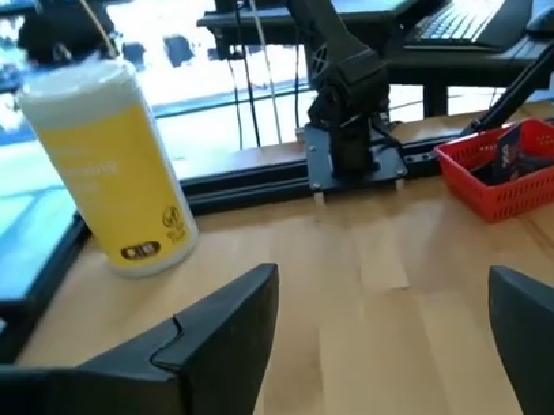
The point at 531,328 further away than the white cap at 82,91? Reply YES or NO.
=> NO
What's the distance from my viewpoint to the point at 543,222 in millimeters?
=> 448 mm
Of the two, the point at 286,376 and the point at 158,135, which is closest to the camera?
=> the point at 286,376
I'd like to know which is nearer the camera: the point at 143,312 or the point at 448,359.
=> the point at 448,359
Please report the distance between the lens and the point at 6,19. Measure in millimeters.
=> 2965 mm
